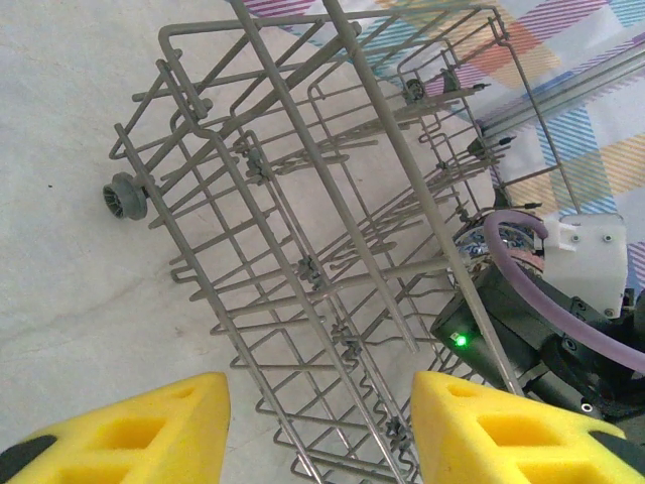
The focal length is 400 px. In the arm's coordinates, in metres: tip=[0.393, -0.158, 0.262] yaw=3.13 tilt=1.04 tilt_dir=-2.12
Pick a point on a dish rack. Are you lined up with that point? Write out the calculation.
Dish rack: at (314, 315)
Going straight down, the gripper lands at: (87, 399)
Error right in the image ~ 0.063 m
Error up in the image ~ 0.039 m
Image right, in the arm's axes = (cos(yaw), sin(yaw)) = (cos(3.13), sin(3.13)) = (-1.000, 0.012)
Image up, in the arm's axes = (-sin(yaw), cos(yaw)) = (-0.012, -1.000)
Move = error right * image right + error up * image up = 0.063 * (-1.000, 0.012) + 0.039 * (-0.012, -1.000) = (-0.063, -0.038) m
Goal = tip + move = (0.393, -0.158) + (-0.063, -0.038) = (0.330, -0.196) m
Distance to move = sqrt((-0.063)**2 + (-0.038)**2) = 0.074 m
Lined up (within 0.02 m)? 0.074 >= 0.02, so no
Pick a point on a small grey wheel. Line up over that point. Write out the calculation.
Small grey wheel: at (124, 197)
Going straight down, the gripper lands at: (87, 399)
Error right in the image ~ -0.010 m (as if seen from straight overhead; perspective puts the point's pixel right of the landing spot)
Error up in the image ~ 0.131 m
Image right, in the arm's axes = (cos(yaw), sin(yaw)) = (cos(3.13), sin(3.13)) = (-1.000, 0.012)
Image up, in the arm's axes = (-sin(yaw), cos(yaw)) = (-0.012, -1.000)
Move = error right * image right + error up * image up = -0.010 * (-1.000, 0.012) + 0.131 * (-0.012, -1.000) = (0.008, -0.131) m
Goal = tip + move = (0.393, -0.158) + (0.008, -0.131) = (0.401, -0.289) m
Distance to move = sqrt(0.008**2 + (-0.131)**2) = 0.131 m
Lined up to begin with (within 0.02 m)? 0.131 >= 0.02, so no
